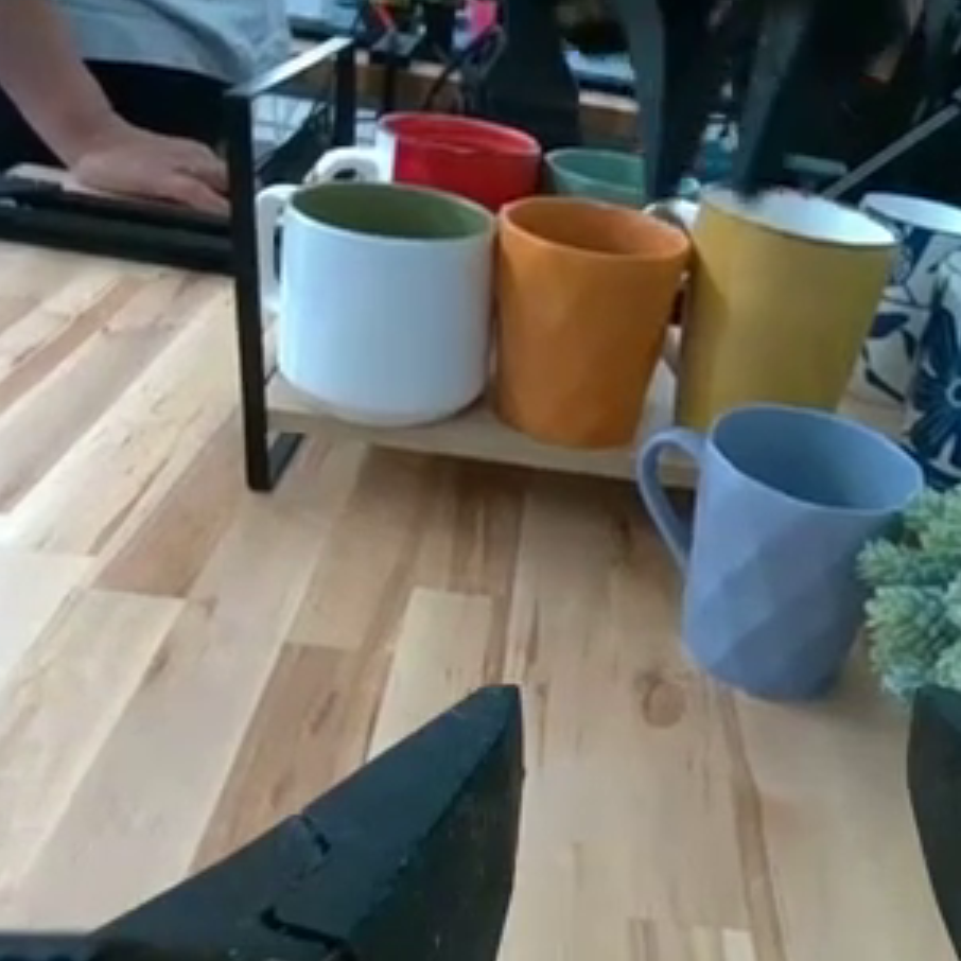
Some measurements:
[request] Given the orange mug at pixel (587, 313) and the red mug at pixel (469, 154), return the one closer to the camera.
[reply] the orange mug
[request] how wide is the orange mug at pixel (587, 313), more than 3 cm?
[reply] yes
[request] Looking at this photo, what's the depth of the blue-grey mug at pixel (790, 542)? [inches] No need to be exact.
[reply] approx. 15 in
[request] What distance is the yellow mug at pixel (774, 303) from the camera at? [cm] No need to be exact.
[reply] approx. 46 cm
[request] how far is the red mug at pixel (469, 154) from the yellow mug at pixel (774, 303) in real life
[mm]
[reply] approx. 205 mm
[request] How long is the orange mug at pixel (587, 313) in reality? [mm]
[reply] approx. 124 mm
